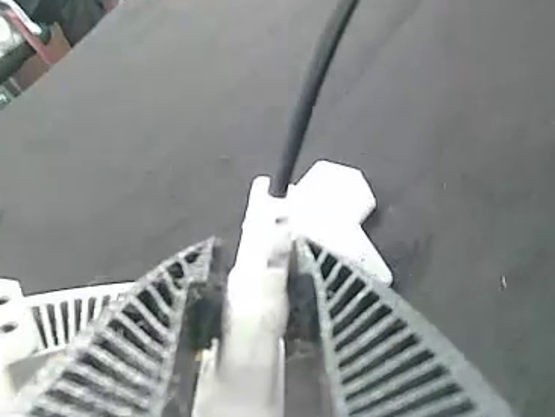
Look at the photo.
In camera coordinates, the surface at (65, 217) has a depth of 19.0 in.
Of the surface at (12, 302) and the surface at (203, 169), the lower depth value goes to the surface at (12, 302).
Measured from the camera, the surface at (206, 331) is 4.6 in away.
Given the surface at (238, 188) and the surface at (282, 196), the farther one from the lens is the surface at (238, 188).
Seen from the camera, the surface at (422, 100) lies at a depth of 14.5 in.
The surface at (206, 331) and the surface at (65, 217) are 15.3 in apart.
